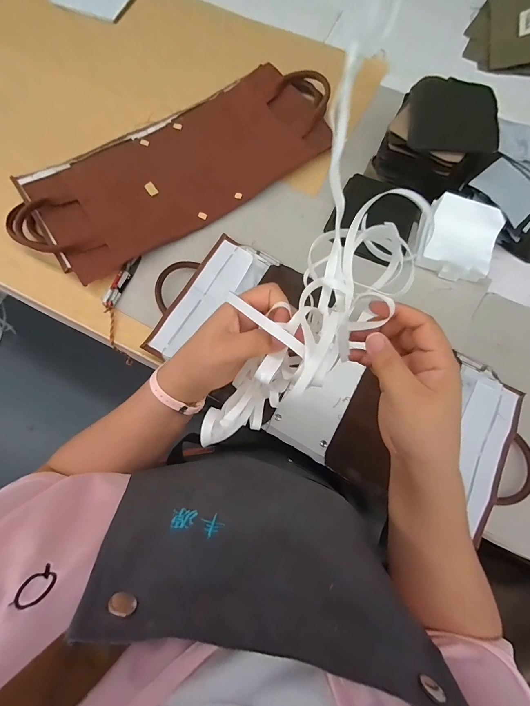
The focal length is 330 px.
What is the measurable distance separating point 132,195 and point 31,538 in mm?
554

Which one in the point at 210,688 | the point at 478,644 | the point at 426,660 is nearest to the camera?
the point at 210,688

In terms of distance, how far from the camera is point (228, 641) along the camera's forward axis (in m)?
0.17

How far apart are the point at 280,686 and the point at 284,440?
0.950 feet

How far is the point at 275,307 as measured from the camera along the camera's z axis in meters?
0.27

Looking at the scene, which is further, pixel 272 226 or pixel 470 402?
pixel 272 226

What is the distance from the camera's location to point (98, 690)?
0.15m

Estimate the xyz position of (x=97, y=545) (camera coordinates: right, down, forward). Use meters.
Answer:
(-0.102, 0.117, 0.199)

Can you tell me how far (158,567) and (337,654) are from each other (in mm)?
111

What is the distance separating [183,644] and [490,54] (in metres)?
1.10

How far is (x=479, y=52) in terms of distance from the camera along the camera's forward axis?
71.5 cm

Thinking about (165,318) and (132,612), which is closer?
(132,612)

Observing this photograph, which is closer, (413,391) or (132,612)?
(132,612)

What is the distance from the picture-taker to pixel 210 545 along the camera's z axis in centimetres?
21.9

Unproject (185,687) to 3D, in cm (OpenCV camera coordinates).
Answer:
(-3.8, 16.1, 15.7)

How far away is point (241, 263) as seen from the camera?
0.54 metres

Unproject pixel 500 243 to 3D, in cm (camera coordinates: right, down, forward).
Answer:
(41.6, -19.3, 57.8)

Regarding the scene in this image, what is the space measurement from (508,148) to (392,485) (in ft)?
2.19

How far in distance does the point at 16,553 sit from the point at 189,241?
483 mm

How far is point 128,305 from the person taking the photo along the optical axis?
1.719 ft

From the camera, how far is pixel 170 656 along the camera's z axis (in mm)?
166

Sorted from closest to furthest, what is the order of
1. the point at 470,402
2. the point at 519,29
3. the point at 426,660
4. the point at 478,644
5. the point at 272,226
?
the point at 426,660 → the point at 478,644 → the point at 470,402 → the point at 272,226 → the point at 519,29

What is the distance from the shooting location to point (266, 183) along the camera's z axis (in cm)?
59.6
